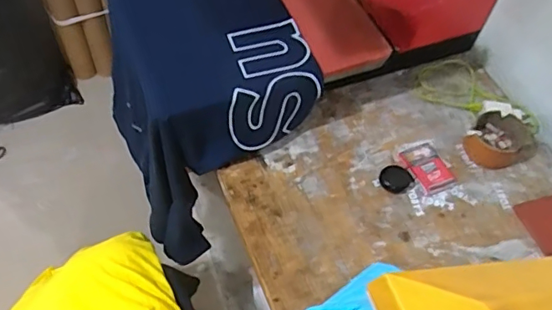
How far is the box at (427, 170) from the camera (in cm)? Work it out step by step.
Endpoints: (410, 145), (444, 189)
True size ≈ 9.1 cm
Size in the image = √((444 - 410)² + (189 - 145)²) = 56 px
Focal length ≈ 520 px
Distance = focal length × true size / size in the image = 520 × 9.1 / 56 = 84.5 cm
